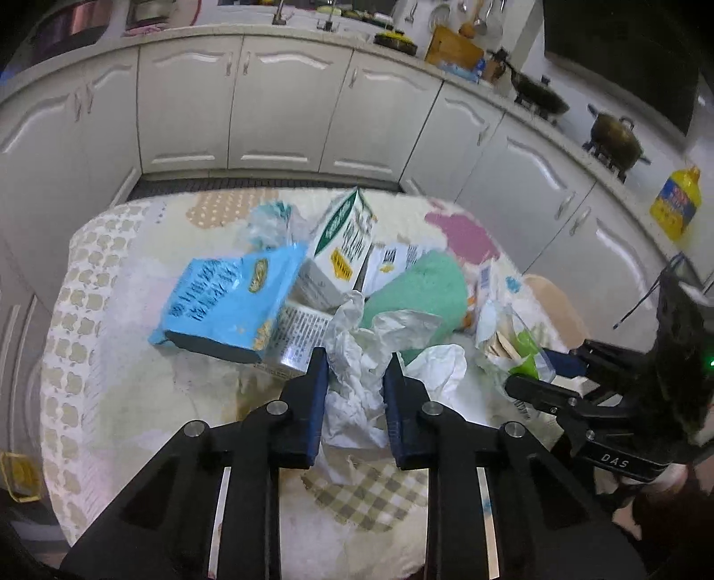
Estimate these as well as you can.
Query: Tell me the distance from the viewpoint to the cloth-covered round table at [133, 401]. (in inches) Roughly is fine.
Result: 5
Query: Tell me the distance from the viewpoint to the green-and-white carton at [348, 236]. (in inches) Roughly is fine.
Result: 9
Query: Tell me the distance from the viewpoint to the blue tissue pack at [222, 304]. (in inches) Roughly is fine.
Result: 6
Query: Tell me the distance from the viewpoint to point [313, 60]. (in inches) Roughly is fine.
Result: 32
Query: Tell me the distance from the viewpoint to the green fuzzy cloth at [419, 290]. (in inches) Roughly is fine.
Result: 7
